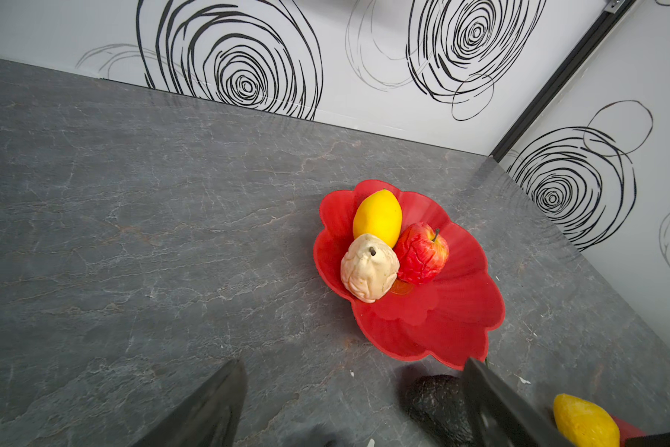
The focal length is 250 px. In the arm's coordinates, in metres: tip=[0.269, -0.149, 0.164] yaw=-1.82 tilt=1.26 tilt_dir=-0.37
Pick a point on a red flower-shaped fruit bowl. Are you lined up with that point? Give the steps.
Red flower-shaped fruit bowl: at (437, 320)
Where the gripper would land if lowered vertically: (283, 434)
Gap right in the image ≈ 0.171 m
Gap up in the image ≈ 0.113 m
Image right, in the arm's axes = (cos(yaw), sin(yaw)) = (cos(-1.82), sin(-1.82)) = (-0.247, -0.969)
Image up, in the arm's axes = (-sin(yaw), cos(yaw)) = (0.969, -0.247)
Move = gap right × image right + gap up × image up = 0.171 × (-0.247, -0.969) + 0.113 × (0.969, -0.247) = (0.067, -0.194) m
Goal = tip + move = (0.269, -0.149) + (0.067, -0.194) = (0.336, -0.343) m
Length of the move = √(0.067² + (-0.194)²) = 0.205 m
Lined up (within 0.02 m)? 0.205 ≥ 0.02, so no
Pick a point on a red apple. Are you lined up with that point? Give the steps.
Red apple: at (420, 249)
Where the gripper would land if lowered vertically: (283, 434)
Gap right in the image ≈ 0.123 m
Gap up in the image ≈ 0.164 m
Image right, in the arm's axes = (cos(yaw), sin(yaw)) = (cos(-1.82), sin(-1.82)) = (-0.247, -0.969)
Image up, in the arm's axes = (-sin(yaw), cos(yaw)) = (0.969, -0.247)
Move = gap right × image right + gap up × image up = 0.123 × (-0.247, -0.969) + 0.164 × (0.969, -0.247) = (0.129, -0.160) m
Goal = tip + move = (0.269, -0.149) + (0.129, -0.160) = (0.398, -0.309) m
Length of the move = √(0.129² + (-0.160)²) = 0.206 m
Lined up (within 0.02 m)? 0.206 ≥ 0.02, so no
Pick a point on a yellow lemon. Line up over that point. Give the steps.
Yellow lemon: at (378, 216)
Where the gripper would land if lowered vertically: (283, 434)
Gap right in the image ≈ 0.069 m
Gap up in the image ≈ 0.198 m
Image right, in the arm's axes = (cos(yaw), sin(yaw)) = (cos(-1.82), sin(-1.82)) = (-0.247, -0.969)
Image up, in the arm's axes = (-sin(yaw), cos(yaw)) = (0.969, -0.247)
Move = gap right × image right + gap up × image up = 0.069 × (-0.247, -0.969) + 0.198 × (0.969, -0.247) = (0.175, -0.116) m
Goal = tip + move = (0.269, -0.149) + (0.175, -0.116) = (0.444, -0.265) m
Length of the move = √(0.175² + (-0.116)²) = 0.210 m
Lined up before the move (within 0.02 m)? 0.210 ≥ 0.02, so no
